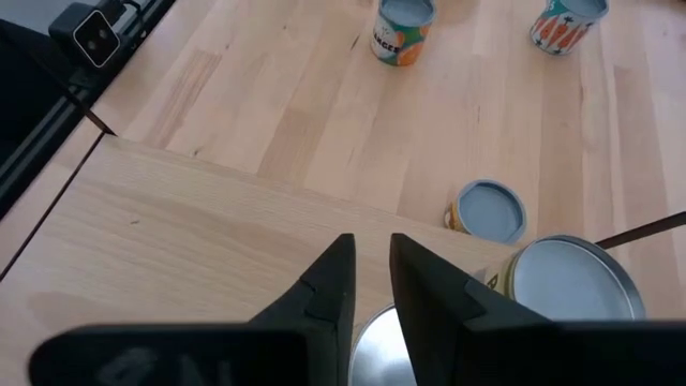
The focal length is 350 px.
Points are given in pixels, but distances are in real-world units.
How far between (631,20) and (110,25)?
68.0 cm

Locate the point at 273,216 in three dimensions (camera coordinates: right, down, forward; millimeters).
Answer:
(-54, 20, 277)

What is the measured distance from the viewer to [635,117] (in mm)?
419

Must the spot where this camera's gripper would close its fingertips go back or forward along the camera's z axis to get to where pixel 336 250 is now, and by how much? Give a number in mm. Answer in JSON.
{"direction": "back", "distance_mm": 18}

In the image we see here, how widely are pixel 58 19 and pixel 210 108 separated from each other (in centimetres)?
15.6

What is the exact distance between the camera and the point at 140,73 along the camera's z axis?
1.242 feet

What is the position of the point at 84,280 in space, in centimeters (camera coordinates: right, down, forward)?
(-18.0, 6.3, 24.1)

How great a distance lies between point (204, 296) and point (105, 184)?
0.404ft

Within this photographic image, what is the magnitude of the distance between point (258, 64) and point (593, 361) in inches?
16.40

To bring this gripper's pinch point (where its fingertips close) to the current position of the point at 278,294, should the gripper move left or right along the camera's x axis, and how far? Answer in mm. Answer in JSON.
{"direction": "left", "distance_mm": 56}

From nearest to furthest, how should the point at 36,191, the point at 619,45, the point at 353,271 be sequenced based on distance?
1. the point at 353,271
2. the point at 36,191
3. the point at 619,45

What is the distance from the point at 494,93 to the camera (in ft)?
1.359

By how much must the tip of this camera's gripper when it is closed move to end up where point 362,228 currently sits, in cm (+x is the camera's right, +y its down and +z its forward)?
(0.7, 1.2, 17.0)

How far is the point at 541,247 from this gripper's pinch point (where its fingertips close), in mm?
124

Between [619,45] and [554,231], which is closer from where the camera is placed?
[554,231]

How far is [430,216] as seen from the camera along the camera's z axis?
1.109 ft

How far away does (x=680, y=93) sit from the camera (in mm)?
443

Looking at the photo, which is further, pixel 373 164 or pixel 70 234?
pixel 373 164

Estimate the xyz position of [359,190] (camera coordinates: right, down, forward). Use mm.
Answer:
(18, -1, 342)

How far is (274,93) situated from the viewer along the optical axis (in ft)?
1.257

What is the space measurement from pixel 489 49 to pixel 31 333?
0.527m

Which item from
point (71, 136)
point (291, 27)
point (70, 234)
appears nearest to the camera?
point (70, 234)

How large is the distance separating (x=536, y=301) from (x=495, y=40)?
394 millimetres

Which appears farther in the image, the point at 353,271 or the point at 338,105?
the point at 338,105

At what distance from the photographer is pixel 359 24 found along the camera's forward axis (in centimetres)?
44.3

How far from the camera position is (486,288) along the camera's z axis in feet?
0.230

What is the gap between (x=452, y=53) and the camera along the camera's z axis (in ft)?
1.433
